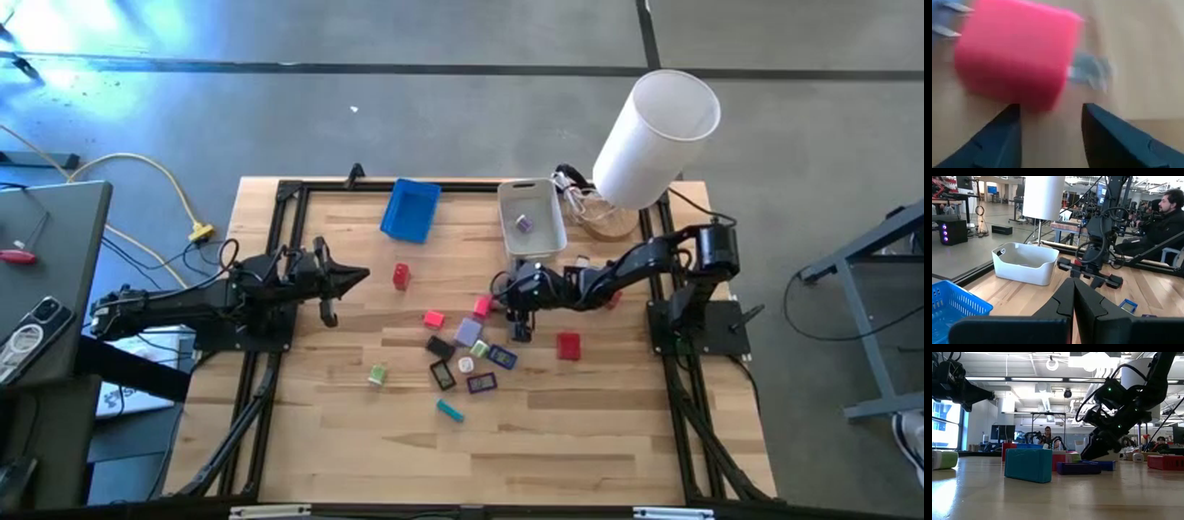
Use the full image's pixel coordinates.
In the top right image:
Q1. How wide is the pink plug block at [1017, 47], so I know how far to open the claw? No need to be exact.
A1. 4 cm.

Q2. Say the depth of the pink plug block at [1017, 47]. No need to be exact.
A2. 10 cm.

